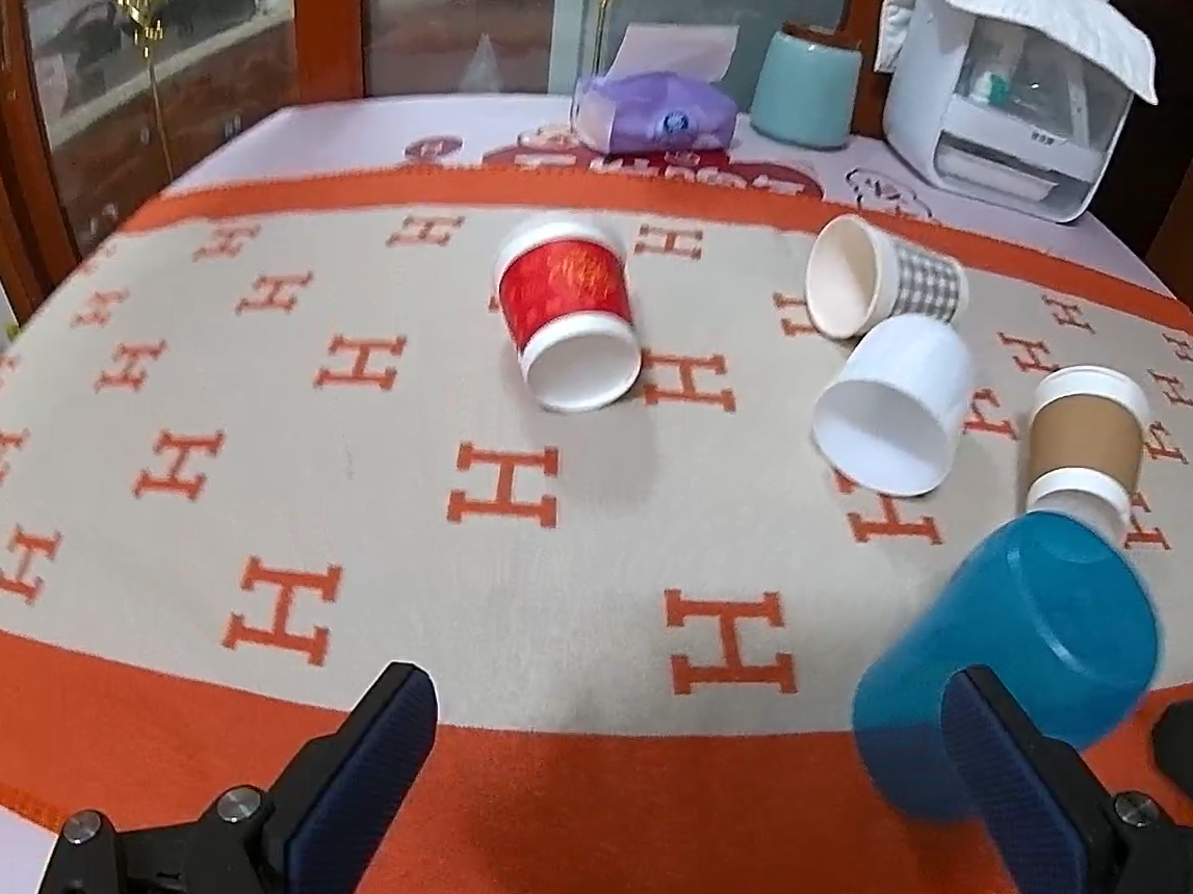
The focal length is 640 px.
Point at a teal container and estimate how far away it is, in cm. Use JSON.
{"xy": [1045, 604], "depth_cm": 14.1}
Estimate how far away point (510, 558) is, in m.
0.247
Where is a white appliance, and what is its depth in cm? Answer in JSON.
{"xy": [1016, 74], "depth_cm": 51.6}
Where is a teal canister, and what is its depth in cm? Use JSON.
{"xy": [808, 78], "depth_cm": 56.4}
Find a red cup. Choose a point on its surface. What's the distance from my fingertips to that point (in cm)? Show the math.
Where the fingertips would meet: at (680, 662), depth ≈ 13.1 cm
Red cup: at (560, 275), depth ≈ 27.5 cm
Forward = object depth − fingertip depth = 27.5 − 13.1 = 14.4 cm
Right of the fingertips ≈ -5.5 cm
Down from the fingertips ≈ -13.4 cm
Total distance = √(forward² + right² + down²) = √(14.4² + (-5.5)² + (-13.4)²) = 20.4 cm
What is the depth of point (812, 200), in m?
0.519
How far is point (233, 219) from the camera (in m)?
0.402
